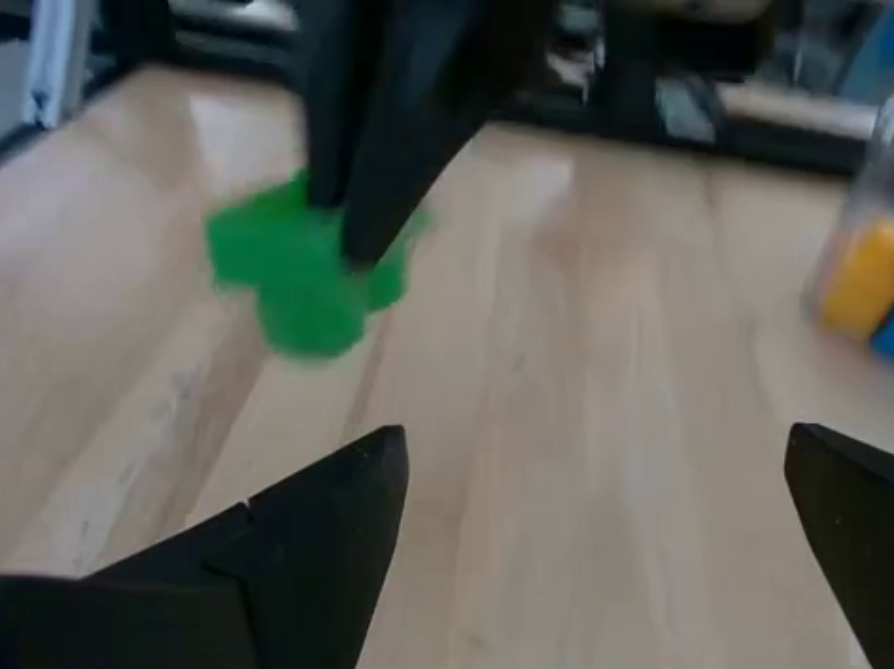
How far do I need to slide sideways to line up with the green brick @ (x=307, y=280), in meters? Left: 0.064 meters
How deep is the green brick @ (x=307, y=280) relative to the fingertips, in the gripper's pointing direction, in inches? 1.6 inches
